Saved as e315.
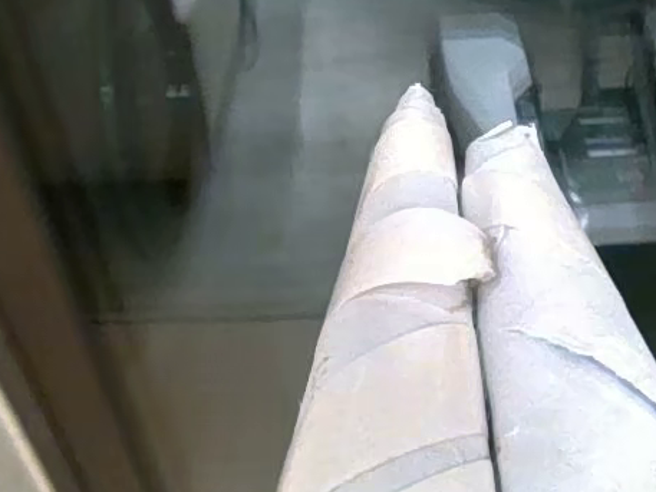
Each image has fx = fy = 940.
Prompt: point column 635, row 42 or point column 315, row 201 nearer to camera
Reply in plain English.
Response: Point column 635, row 42 is closer.

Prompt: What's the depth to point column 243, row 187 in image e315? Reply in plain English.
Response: 78.0 cm, roughly.

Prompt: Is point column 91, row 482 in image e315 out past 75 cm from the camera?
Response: Yes.

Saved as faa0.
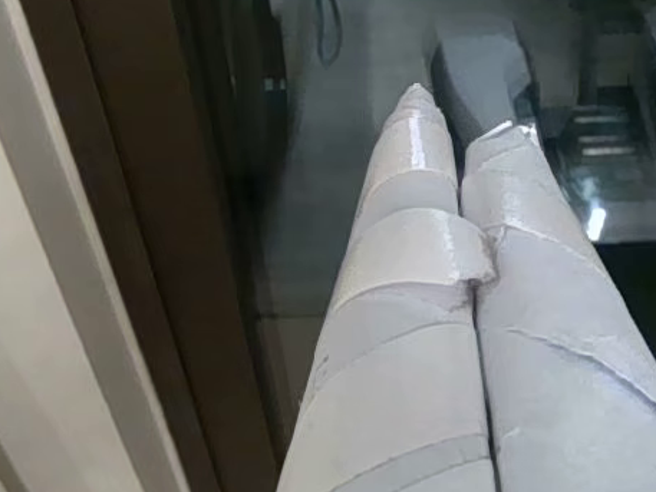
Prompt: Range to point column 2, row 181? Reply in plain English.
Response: Its depth is about 61.4 cm.

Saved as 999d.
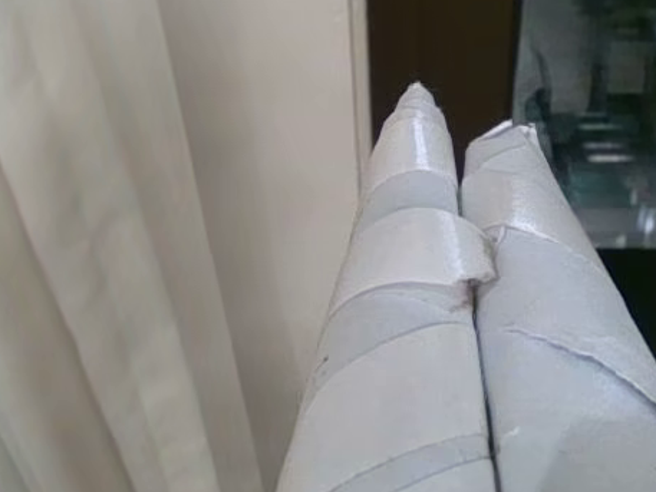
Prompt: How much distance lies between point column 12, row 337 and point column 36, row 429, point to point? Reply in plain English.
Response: Around 7.6 cm, point to point.

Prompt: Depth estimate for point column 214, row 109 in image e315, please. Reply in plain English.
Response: Point column 214, row 109 in image e315 sits about 72.8 cm away.

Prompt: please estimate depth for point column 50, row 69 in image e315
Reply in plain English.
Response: Point column 50, row 69 in image e315 sits about 70.5 cm away.

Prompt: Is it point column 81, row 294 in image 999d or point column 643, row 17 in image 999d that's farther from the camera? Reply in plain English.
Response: point column 643, row 17 in image 999d

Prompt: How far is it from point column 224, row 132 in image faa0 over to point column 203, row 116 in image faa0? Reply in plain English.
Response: ~3.5 cm

